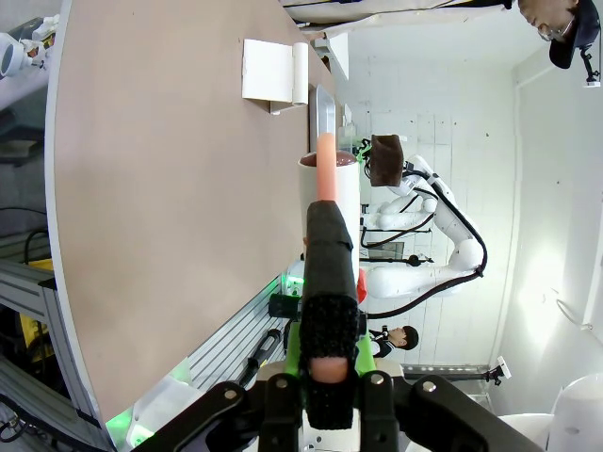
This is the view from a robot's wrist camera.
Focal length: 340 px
Q: Tell me how far it is between the spot at pixel (432,59) and the spot at pixel (541,184). Give it in m. No need to be exact.
A: Estimated: 1.9 m.
Q: Tell me how far it is between the spot at pixel (118,82) and the spot at pixel (498,250). Give it in m. No need to be exact.
A: Estimated: 4.3 m.
Q: Tell me how far it is between the spot at pixel (361,135) and the spot at pixel (535,38). Give it in m. No need to be exact.
A: Estimated: 2.3 m.
Q: How far back from the lens is the spot at pixel (541,184)? Give it in m. No need to be exact.
A: The depth is 2.8 m.
Q: For this image, determine the depth of the spot at pixel (535,38). Give it in m. No need to be exact.
A: The camera is 2.3 m from the spot at pixel (535,38).
Q: The spot at pixel (432,59) and the spot at pixel (118,82): which of them is farther from the lens?
A: Looks like the spot at pixel (432,59).
Q: So how far away from us is the spot at pixel (498,250) in this picture? Give it in m. No need to be exact.
A: It's 3.7 m away.
